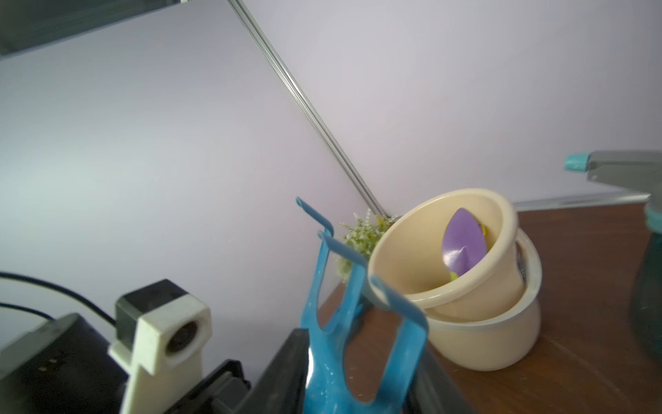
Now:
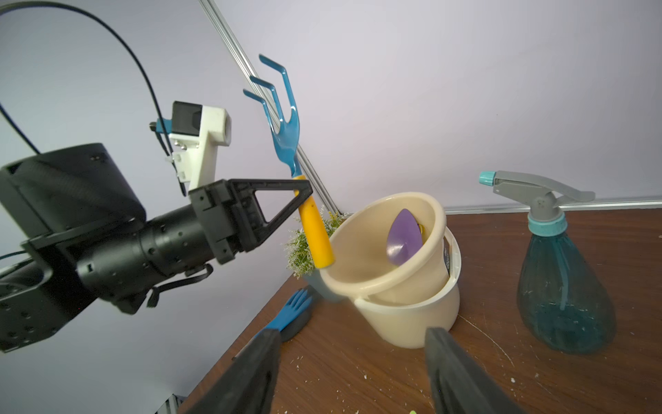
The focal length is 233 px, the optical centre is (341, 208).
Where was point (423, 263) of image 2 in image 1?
[490, 272]
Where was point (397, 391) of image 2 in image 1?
out of view
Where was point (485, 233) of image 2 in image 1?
[569, 231]
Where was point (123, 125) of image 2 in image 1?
[188, 148]
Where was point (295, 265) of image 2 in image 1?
[343, 272]
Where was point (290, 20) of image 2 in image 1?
[326, 26]
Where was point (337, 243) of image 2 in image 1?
[384, 251]
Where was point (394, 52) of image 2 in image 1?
[439, 35]
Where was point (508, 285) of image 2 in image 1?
[611, 298]
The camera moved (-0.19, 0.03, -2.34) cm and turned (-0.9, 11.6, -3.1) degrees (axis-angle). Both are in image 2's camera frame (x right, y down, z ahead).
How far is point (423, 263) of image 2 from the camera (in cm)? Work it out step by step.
Same point in image 1: (490, 272)
Lens distortion: small
With the camera's turn undone = (490, 272) rotated by (0.9, -11.6, 3.1) degrees = (427, 268)
Shift in y = 268 - 263 = 5 px, too small to triangulate
Depth ≈ 28.8 cm
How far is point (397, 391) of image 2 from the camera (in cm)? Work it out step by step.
Same point in image 1: out of view, so can't triangulate
Depth ≈ 36.1 cm
